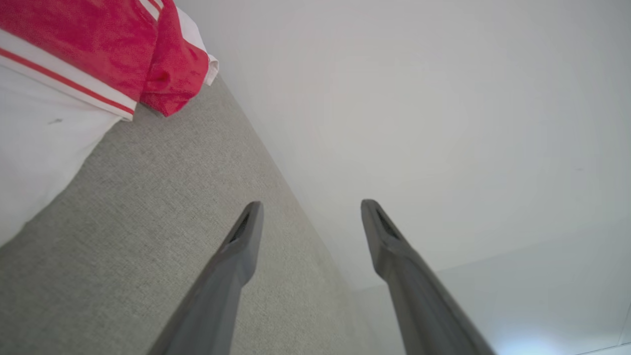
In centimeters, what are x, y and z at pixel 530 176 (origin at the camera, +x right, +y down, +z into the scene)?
(51.4, -0.3, 58.6)

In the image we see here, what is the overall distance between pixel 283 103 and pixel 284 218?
0.279 meters

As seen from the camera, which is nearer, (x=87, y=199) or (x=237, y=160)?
(x=87, y=199)

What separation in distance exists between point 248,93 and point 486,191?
0.625 m

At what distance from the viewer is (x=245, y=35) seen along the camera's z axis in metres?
0.480

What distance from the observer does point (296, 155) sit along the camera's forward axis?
1.973ft

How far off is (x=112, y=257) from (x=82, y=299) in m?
0.026

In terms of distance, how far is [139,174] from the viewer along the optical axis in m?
0.188

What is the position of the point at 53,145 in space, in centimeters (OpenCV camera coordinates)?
(-15.6, -1.9, 13.9)

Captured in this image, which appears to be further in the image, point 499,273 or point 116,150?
point 499,273

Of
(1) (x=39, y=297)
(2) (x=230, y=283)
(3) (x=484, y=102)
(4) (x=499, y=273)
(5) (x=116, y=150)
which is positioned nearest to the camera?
(2) (x=230, y=283)

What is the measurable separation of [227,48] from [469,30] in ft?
1.511

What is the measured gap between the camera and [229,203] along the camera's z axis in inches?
10.66

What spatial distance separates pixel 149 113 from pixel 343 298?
17.49 inches

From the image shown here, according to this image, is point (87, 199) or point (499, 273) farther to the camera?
point (499, 273)

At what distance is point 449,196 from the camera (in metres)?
0.651

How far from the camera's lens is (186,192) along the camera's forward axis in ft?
0.730

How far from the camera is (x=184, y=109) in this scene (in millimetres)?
265

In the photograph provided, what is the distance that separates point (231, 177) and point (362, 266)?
64.0cm

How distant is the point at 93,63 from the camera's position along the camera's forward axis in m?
0.153

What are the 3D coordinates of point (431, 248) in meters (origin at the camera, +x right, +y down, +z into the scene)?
(0.349, 0.216, 0.760)

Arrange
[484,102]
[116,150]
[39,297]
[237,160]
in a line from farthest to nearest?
1. [484,102]
2. [237,160]
3. [116,150]
4. [39,297]

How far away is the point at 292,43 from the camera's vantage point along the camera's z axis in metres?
0.481
